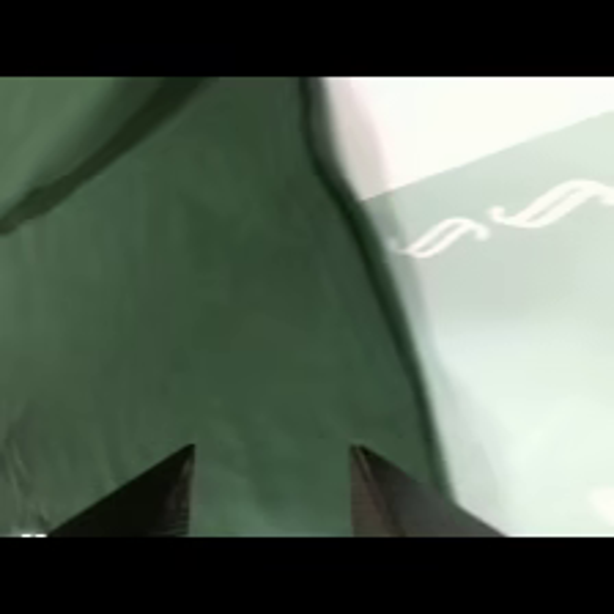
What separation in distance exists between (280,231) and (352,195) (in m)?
0.04

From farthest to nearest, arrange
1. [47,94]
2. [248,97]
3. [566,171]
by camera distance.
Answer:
[47,94] → [248,97] → [566,171]

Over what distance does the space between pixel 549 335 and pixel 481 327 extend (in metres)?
0.02

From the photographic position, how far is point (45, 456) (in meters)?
0.43

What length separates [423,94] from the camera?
0.623 ft

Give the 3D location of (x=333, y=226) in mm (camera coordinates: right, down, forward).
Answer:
(24, -41, 226)

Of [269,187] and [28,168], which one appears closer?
[269,187]

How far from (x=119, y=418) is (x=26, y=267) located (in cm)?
10.8

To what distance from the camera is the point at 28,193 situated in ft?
1.15

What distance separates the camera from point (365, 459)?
0.590 feet

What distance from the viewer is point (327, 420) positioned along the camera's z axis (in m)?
0.26

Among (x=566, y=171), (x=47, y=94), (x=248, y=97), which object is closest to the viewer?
(x=566, y=171)

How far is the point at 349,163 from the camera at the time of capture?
21.4 centimetres

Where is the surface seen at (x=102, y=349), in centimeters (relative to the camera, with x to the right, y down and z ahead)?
(-9.1, 0.5, 34.9)

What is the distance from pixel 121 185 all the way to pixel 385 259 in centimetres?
14.3

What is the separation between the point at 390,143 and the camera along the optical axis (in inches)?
7.96

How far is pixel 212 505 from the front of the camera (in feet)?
1.06

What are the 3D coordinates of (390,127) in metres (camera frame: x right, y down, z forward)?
(0.040, -0.068, 0.200)

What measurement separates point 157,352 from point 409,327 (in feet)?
0.47

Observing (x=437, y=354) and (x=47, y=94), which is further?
(x=47, y=94)

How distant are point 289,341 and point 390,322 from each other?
0.161 ft

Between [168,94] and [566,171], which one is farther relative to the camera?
[168,94]

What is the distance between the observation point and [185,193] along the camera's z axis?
10.64 inches
